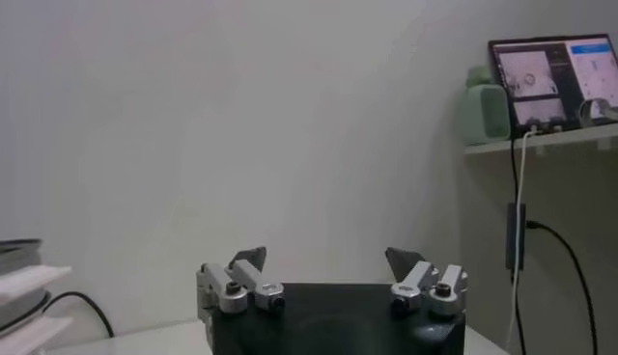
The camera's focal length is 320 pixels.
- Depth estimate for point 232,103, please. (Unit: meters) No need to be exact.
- Close to 0.66 meters.
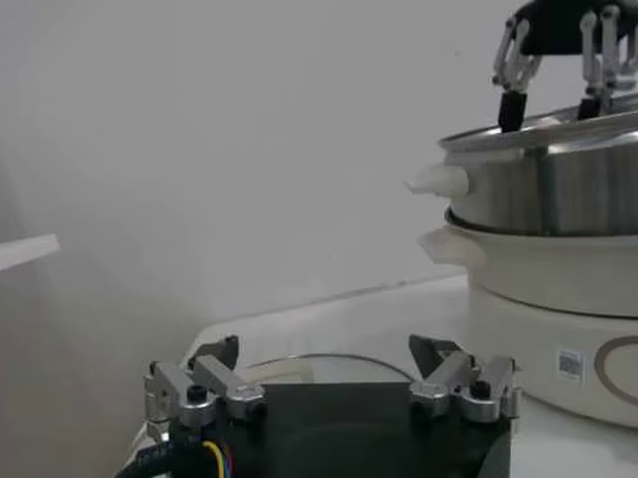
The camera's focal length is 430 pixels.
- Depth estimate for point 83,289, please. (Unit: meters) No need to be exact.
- Close to 0.69 meters.
